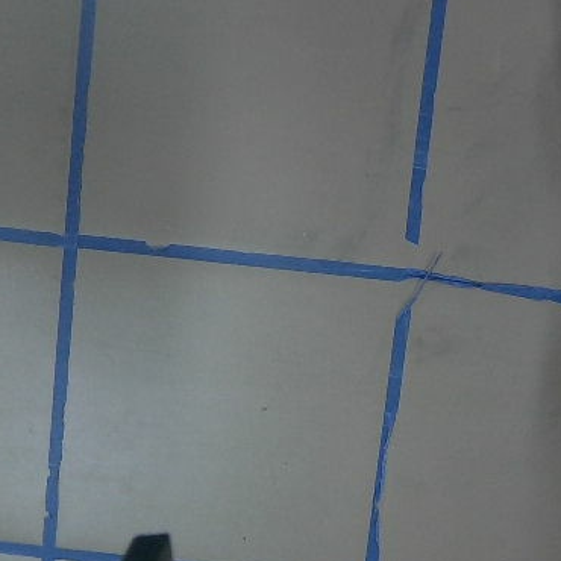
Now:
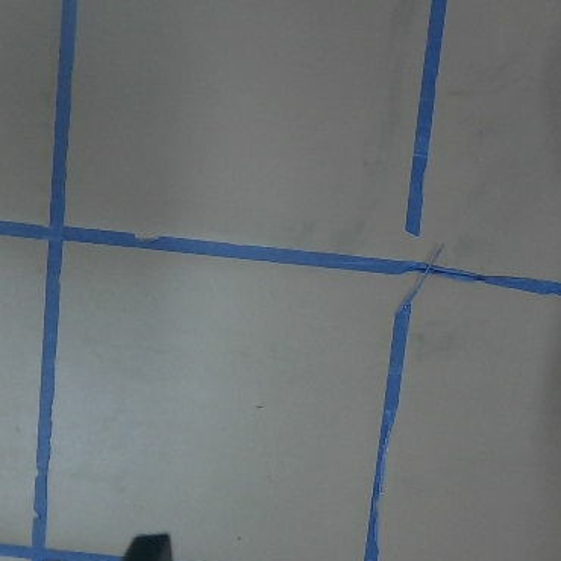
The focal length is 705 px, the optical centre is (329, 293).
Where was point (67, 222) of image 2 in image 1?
[81, 230]
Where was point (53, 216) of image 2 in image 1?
[68, 224]
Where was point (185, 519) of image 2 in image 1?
[192, 518]
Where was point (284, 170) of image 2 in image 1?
[289, 181]
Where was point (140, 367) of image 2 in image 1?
[150, 370]
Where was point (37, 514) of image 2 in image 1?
[48, 514]
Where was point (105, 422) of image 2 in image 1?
[115, 423]
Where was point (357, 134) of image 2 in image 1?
[359, 147]
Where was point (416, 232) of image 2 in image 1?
[415, 241]
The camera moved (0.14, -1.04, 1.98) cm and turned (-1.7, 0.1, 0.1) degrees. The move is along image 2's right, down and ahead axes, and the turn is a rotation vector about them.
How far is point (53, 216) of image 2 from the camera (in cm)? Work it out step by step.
Match in image 1: (68, 224)
Lens distortion: small
Without the rotation = (68, 224) rotated by (1.7, -0.1, -0.1) degrees = (66, 203)
Shift in x = 66 - 53 = 13 px
Pixels from centre = 66 - 329 = -263 px
Depth = (focal length · move right - pixels from centre · move ahead) / shift = (705 · 0.14 - (-263) · 1.98) / 13 = (98.7 - (-520.74)) / 13 = 619.44 / 13 = 47.6 cm
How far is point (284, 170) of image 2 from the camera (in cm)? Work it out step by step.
Match in image 1: (289, 181)
Lens distortion: small
Without the rotation = (289, 181) rotated by (1.7, -0.1, -0.1) degrees = (287, 160)
Shift in y = 160 - 170 = -10 px
Pixels from centre = 160 - 293 = -133 px
Depth = (focal length · move down - pixels from centre · move ahead) / shift = (705 · (-1.04) - (-133) · 1.98) / (-10) = (-733.2 - (-263.34)) / (-10) = -469.86 / (-10) = 47.0 cm
